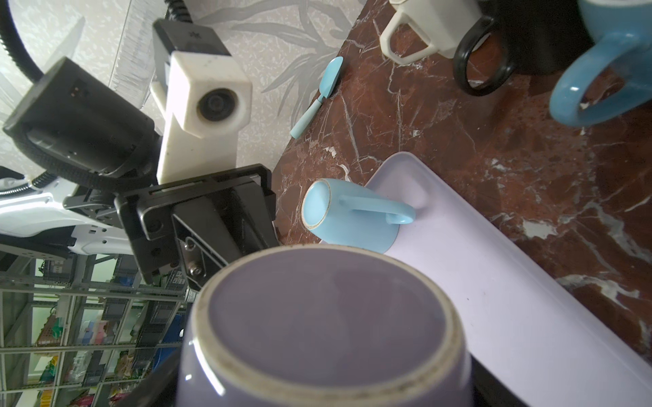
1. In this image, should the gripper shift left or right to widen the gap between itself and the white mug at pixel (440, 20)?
left
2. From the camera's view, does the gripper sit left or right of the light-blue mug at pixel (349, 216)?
left
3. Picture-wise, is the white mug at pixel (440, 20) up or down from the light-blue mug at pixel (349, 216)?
up
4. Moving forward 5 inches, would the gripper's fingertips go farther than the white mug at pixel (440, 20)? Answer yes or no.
no
